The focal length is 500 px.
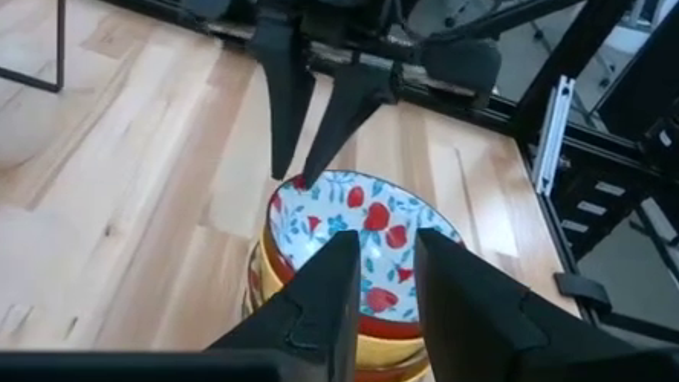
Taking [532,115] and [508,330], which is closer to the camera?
[508,330]

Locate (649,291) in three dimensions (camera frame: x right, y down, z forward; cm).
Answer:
(126.5, 40.8, 201.1)

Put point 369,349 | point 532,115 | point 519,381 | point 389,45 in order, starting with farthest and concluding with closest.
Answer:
point 532,115, point 389,45, point 369,349, point 519,381

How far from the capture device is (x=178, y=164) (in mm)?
435

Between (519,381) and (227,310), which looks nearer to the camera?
(519,381)

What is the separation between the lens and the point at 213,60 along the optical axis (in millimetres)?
568

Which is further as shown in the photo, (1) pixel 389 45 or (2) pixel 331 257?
(1) pixel 389 45

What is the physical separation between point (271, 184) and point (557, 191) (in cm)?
47.0

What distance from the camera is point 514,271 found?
1.595 ft

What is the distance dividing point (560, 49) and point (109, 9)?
0.54 meters

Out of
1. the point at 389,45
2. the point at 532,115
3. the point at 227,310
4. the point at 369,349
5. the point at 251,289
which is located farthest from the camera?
the point at 532,115

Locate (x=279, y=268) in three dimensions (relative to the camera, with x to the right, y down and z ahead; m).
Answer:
(-0.029, 0.037, 0.244)

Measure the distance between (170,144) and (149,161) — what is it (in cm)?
3.0

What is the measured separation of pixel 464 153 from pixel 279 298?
0.56 m

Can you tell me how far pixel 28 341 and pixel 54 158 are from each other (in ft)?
0.52

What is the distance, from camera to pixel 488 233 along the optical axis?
514 mm

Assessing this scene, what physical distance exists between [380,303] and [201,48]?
410 millimetres

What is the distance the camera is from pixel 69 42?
50.3 centimetres

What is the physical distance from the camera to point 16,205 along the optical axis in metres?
0.35

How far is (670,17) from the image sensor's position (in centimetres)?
262.8

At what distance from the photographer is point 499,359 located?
65 millimetres

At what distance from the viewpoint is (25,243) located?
335mm

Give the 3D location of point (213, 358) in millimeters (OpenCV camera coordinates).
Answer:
(-9, 12, 36)
